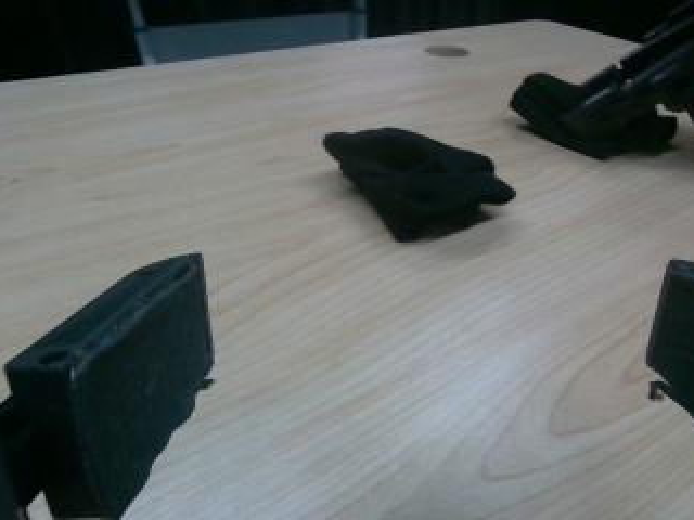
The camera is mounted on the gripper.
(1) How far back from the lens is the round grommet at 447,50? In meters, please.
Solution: Somewhere near 0.528m.
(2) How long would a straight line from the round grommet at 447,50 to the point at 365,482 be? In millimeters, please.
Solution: Straight line: 508mm.
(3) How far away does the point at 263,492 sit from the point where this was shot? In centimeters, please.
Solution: Roughly 13.5cm.
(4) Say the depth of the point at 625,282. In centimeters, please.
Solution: It's about 20.3cm away.
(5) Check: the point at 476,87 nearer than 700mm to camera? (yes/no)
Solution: Yes.
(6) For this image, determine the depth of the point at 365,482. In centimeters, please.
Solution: Its depth is about 13.6cm.
